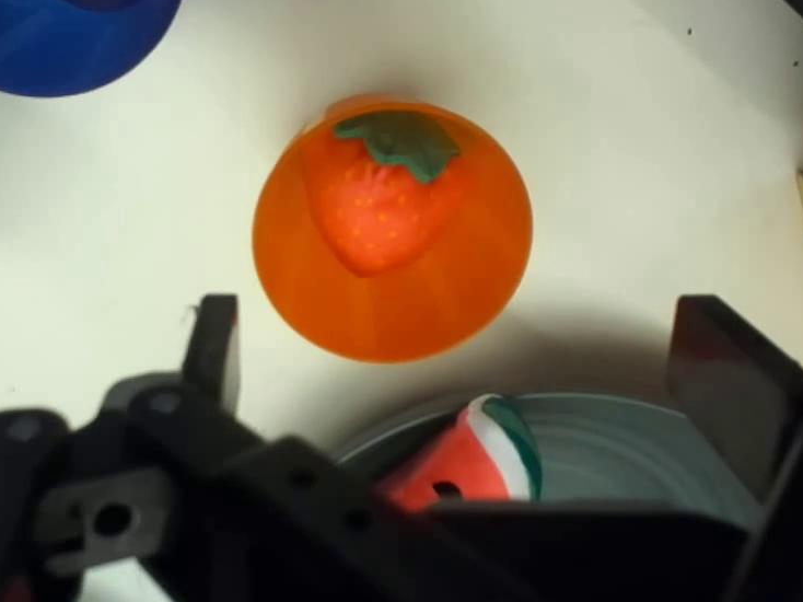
Operator: Regarding the picture, is the bright orange plastic cup at 397,316 down or up from the strawberry-shaped plush toy at 383,163?
a. down
b. up
Robot: a
Operator: Estimate the width of the strawberry-shaped plush toy at 383,163: is it above 2.7 cm?
a. Yes
b. No
Robot: a
